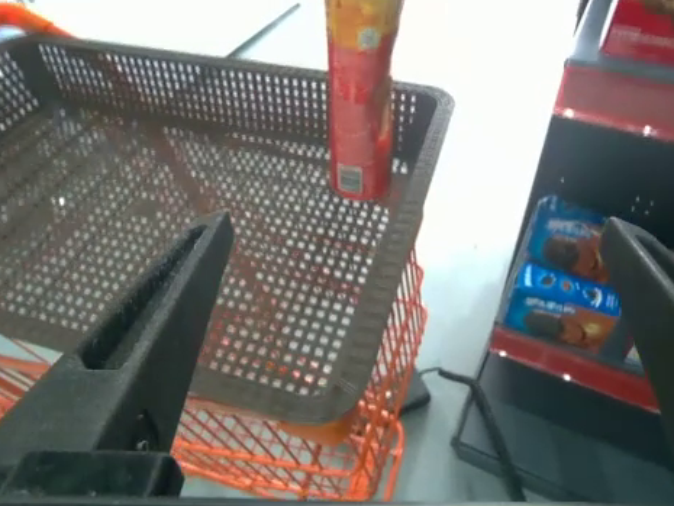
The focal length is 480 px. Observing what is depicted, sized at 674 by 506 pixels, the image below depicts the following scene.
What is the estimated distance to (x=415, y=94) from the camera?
441 millimetres

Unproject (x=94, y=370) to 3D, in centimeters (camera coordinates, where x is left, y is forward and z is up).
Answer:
(4.0, 8.1, -1.9)

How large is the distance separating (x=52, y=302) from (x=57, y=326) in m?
0.056

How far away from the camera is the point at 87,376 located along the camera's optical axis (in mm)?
79

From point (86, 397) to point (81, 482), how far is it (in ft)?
0.049

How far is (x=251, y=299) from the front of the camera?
0.399 metres

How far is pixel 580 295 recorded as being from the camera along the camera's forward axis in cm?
57.8

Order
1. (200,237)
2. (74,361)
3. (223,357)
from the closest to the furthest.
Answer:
(74,361) < (200,237) < (223,357)

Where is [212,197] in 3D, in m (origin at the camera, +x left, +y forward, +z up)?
(0.119, 0.471, 0.053)

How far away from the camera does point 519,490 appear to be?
809mm

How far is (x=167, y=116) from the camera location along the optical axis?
0.554 meters

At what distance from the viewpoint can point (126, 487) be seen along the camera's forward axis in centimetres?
6.3

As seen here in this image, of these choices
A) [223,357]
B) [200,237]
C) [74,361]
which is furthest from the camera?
[223,357]

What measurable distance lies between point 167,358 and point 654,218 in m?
0.672

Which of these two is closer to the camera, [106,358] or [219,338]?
[106,358]

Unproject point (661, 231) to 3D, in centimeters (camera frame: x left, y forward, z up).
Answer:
(-43.1, 59.2, 2.9)

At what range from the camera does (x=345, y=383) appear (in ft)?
0.901

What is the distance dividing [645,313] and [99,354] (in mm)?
111

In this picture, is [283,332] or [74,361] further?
[283,332]

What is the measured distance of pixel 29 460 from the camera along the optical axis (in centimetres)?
6.5

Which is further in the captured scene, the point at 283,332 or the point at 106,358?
the point at 283,332

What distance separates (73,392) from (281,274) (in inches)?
13.24

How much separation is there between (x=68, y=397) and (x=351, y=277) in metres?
0.334
